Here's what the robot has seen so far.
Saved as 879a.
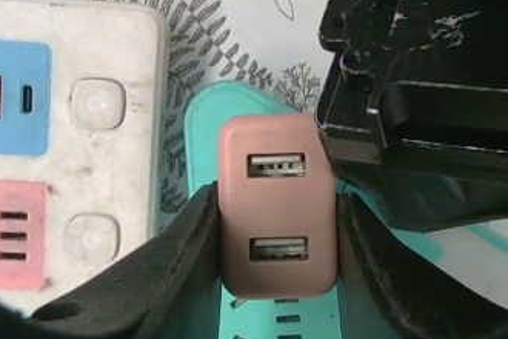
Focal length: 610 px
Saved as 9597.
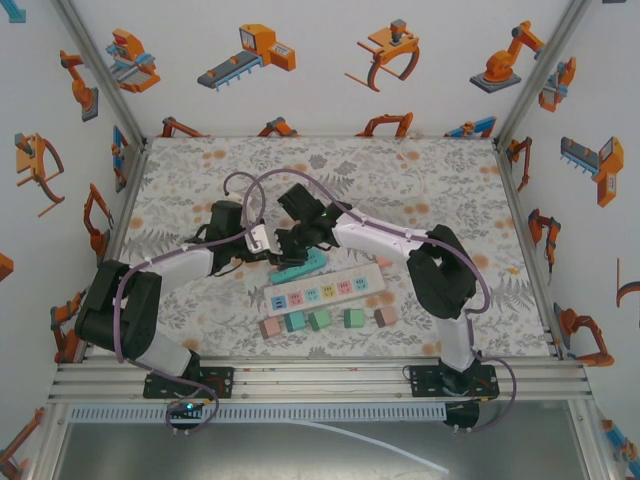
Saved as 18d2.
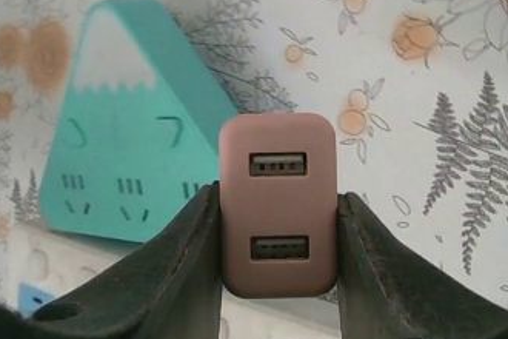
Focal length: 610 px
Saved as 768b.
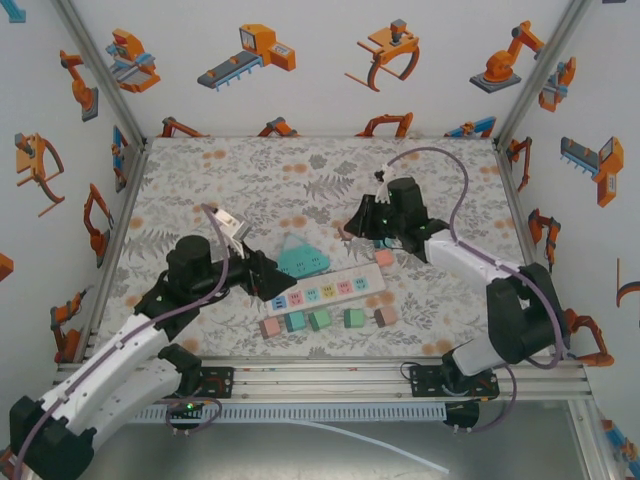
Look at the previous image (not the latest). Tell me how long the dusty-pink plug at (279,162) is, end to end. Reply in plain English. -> close to 0.039 m
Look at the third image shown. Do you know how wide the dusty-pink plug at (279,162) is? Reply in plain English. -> Approximately 0.025 m.
